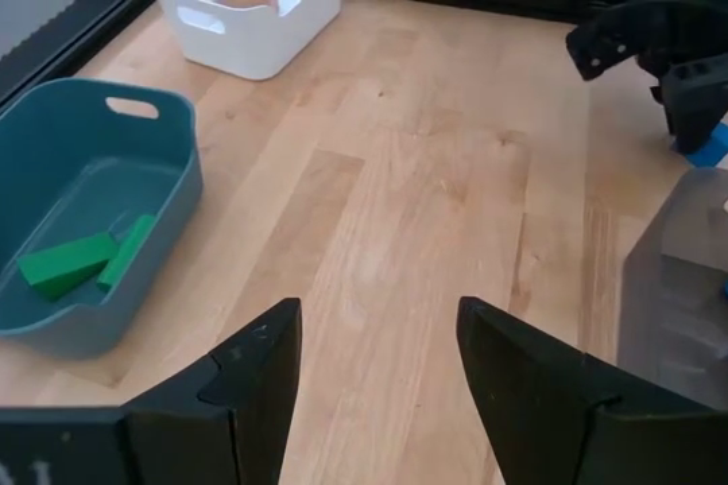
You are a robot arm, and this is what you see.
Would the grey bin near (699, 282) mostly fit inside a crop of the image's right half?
yes
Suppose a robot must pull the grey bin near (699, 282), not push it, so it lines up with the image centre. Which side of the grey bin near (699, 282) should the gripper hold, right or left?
left
